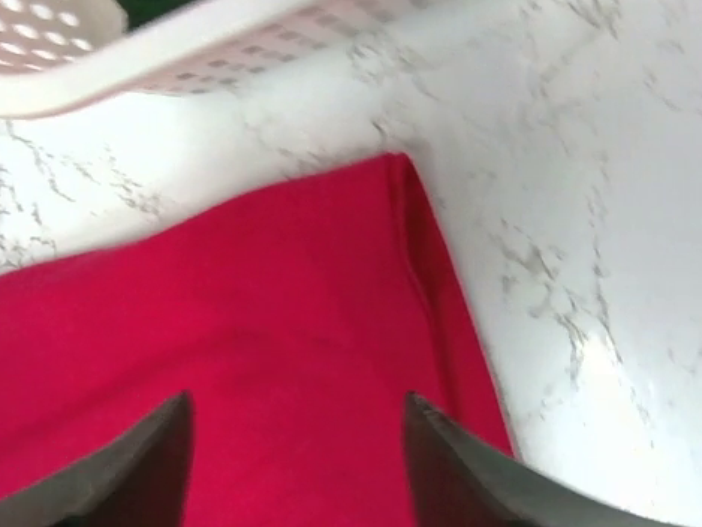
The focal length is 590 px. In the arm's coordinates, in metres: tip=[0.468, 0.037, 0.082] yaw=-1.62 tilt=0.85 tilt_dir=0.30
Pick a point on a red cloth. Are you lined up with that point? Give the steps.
Red cloth: at (301, 304)
Spot straight below the gripper: (361, 372)
Gap right in the picture ≈ -0.021 m
Gap up in the picture ≈ 0.024 m
Picture right, in the arm's axes = (cos(yaw), sin(yaw)) = (cos(-1.62), sin(-1.62)) = (-0.049, -0.999)
Picture up, in the arm's axes = (-sin(yaw), cos(yaw)) = (0.999, -0.049)
Move = gap right * picture right + gap up * picture up = -0.021 * (-0.049, -0.999) + 0.024 * (0.999, -0.049) = (0.025, 0.020) m
Goal = tip + move = (0.468, 0.037) + (0.025, 0.020) = (0.493, 0.057) m
Length of the move = sqrt(0.025^2 + 0.020^2) = 0.032 m
Lined up (within 0.02 m)? 0.032 >= 0.02, so no
